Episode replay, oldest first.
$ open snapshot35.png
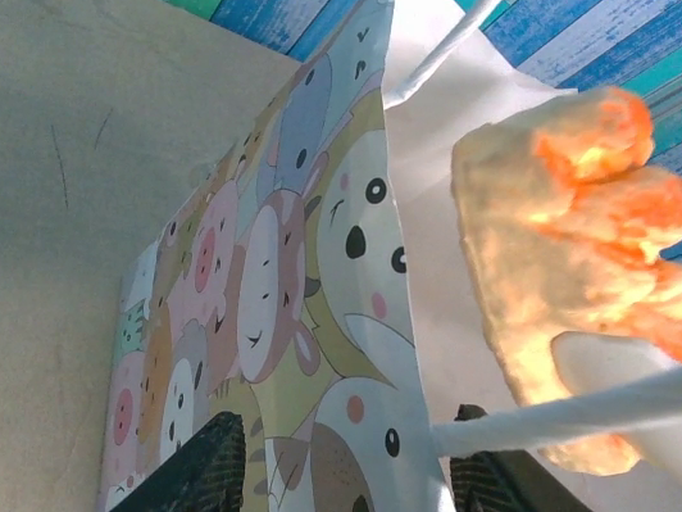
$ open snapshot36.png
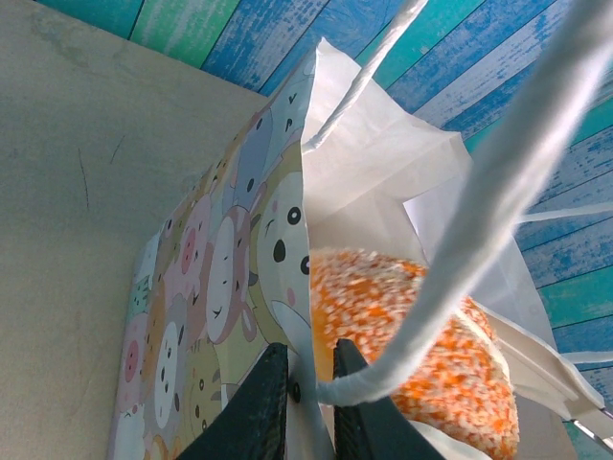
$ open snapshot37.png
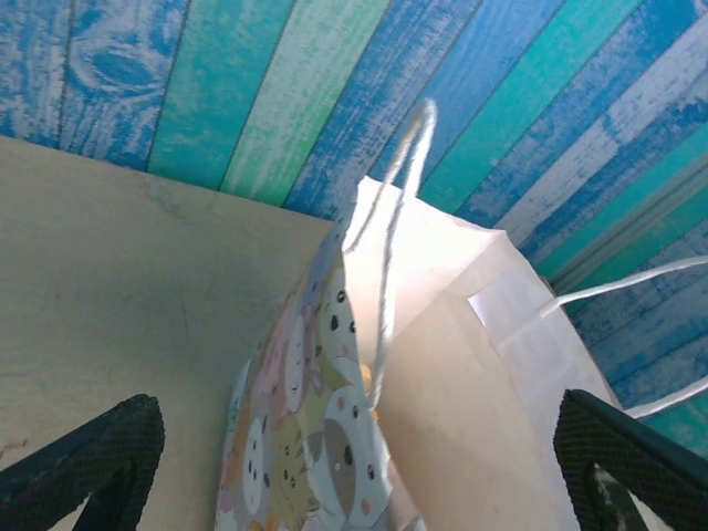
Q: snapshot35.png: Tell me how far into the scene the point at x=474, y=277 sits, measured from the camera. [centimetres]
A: Roughly 12.9 cm.
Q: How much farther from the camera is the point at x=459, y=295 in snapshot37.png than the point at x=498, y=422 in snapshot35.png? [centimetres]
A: 23.8 cm.
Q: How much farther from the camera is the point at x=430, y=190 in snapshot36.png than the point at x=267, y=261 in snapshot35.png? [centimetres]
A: 8.2 cm.
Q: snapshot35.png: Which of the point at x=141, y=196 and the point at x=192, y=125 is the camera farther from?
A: The point at x=192, y=125.
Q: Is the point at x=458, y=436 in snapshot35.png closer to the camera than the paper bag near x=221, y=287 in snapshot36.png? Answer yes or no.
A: Yes.
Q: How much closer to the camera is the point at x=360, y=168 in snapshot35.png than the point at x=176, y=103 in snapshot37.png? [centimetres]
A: 38.4 cm.
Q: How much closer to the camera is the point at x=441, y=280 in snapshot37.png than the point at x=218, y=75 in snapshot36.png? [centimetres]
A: 22.4 cm.
